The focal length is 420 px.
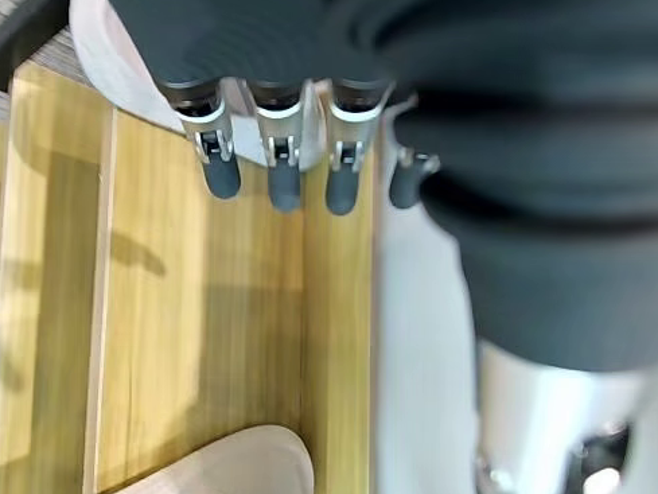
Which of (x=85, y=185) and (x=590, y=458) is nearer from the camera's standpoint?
(x=590, y=458)

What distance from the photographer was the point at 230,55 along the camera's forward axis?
0.089m

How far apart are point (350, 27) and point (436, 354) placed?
37.4cm

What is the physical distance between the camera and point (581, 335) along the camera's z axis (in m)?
0.066

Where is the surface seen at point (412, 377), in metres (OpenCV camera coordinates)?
(0.085, 0.133, 0.413)

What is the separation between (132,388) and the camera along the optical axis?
292 millimetres

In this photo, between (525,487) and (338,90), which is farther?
(338,90)

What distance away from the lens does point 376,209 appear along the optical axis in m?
0.442

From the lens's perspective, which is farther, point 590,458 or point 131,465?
point 131,465

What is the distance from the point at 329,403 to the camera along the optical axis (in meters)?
0.413

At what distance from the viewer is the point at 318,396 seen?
42.1cm

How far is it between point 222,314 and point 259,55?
0.996ft

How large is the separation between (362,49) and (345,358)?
0.364 m

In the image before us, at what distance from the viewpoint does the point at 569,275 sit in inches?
2.42

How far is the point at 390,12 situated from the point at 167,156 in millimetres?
301

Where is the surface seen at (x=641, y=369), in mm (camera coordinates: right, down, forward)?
(53, 21, 68)

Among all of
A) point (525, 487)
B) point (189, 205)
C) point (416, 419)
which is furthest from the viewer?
point (416, 419)

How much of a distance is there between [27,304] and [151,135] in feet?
0.672

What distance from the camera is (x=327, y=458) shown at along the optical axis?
40.3 centimetres

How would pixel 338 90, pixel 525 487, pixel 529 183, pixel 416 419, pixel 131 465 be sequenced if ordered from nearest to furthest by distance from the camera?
pixel 529 183 < pixel 525 487 < pixel 338 90 < pixel 131 465 < pixel 416 419

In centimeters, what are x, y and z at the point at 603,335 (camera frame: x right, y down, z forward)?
(4.4, 1.4, 6.5)

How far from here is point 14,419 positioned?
0.365 meters

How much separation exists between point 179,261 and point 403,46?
0.986ft
